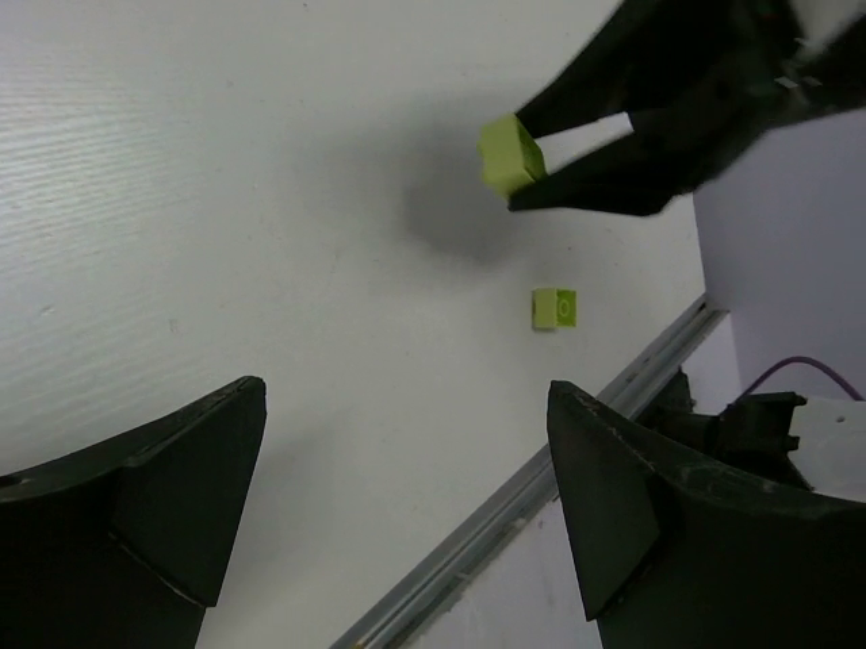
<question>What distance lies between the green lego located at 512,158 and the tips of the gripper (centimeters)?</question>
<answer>Roughly 15.4 centimeters.</answer>
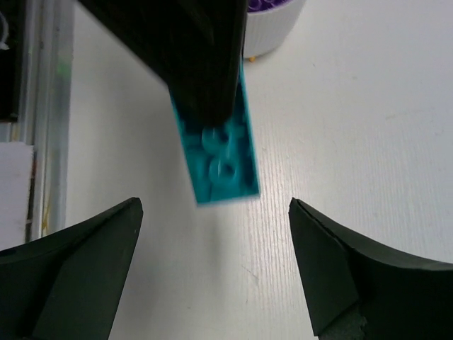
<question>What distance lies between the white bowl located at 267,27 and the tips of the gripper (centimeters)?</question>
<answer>Roughly 20.5 centimeters.</answer>
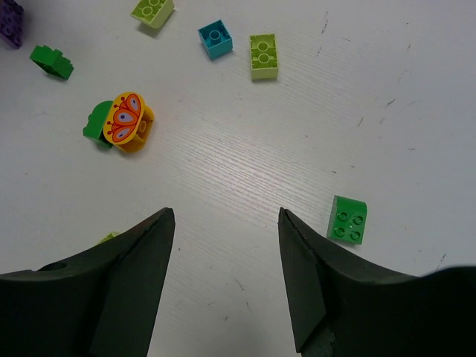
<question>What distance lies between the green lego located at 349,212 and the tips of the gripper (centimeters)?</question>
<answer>Roughly 19.3 centimeters.</answer>
